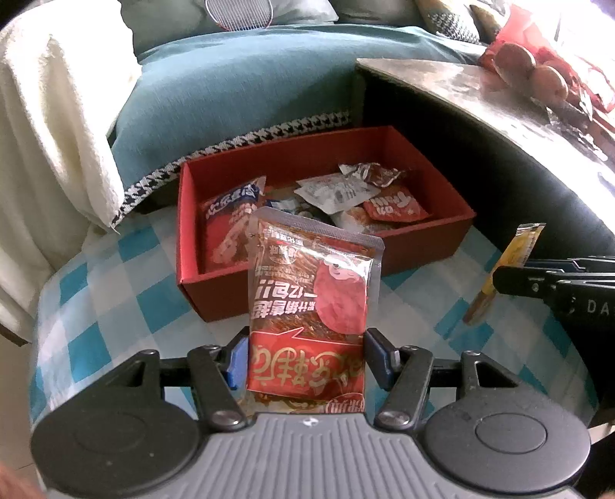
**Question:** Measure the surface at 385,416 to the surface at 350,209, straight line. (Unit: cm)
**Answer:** 26.8 cm.

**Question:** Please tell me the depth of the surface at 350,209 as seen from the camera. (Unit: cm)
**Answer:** 30.9 cm.

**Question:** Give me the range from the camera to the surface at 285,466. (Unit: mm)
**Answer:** 45 mm.

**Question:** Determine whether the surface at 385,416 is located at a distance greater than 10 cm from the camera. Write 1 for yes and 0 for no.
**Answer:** 0

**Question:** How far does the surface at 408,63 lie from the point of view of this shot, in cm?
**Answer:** 35.8 cm.

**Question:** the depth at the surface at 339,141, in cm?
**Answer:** 35.1 cm.

